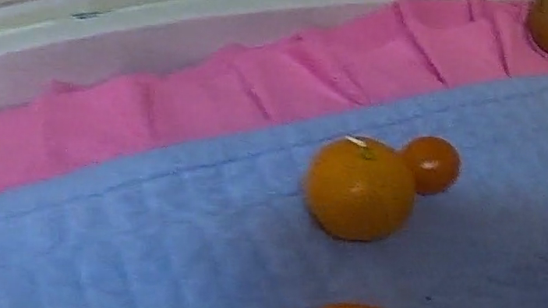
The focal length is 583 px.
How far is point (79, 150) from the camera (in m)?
0.215
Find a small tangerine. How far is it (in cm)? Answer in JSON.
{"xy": [431, 164], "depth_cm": 23.1}
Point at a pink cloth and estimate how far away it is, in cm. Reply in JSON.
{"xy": [227, 87], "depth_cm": 25.4}
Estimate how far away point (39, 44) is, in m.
0.230
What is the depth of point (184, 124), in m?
0.232
